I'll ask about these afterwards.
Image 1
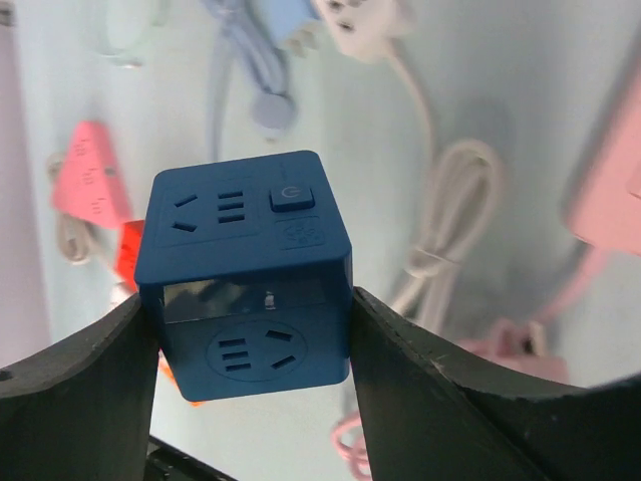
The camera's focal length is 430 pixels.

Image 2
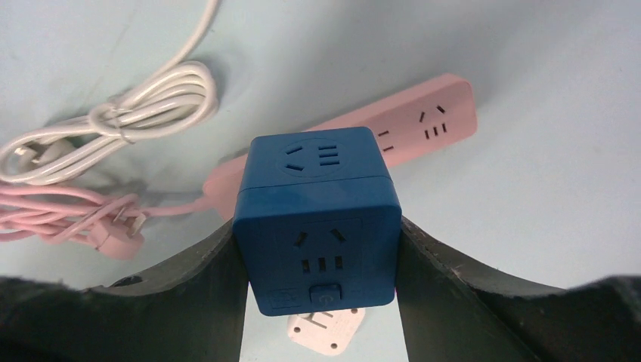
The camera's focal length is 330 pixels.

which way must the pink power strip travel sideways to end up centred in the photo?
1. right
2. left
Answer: 2.
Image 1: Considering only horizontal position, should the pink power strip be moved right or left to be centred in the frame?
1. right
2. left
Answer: 2.
